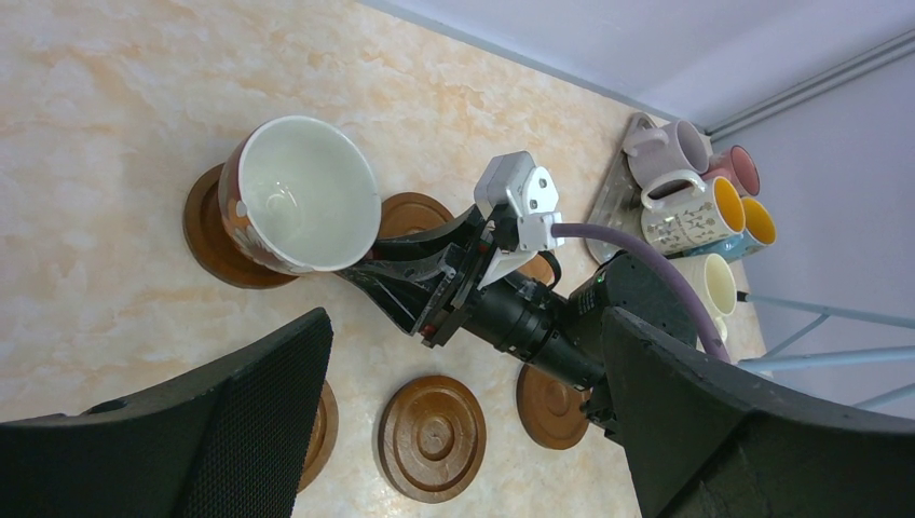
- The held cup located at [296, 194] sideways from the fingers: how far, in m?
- 0.139 meters left.
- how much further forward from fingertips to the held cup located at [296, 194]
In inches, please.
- 8.1 inches.
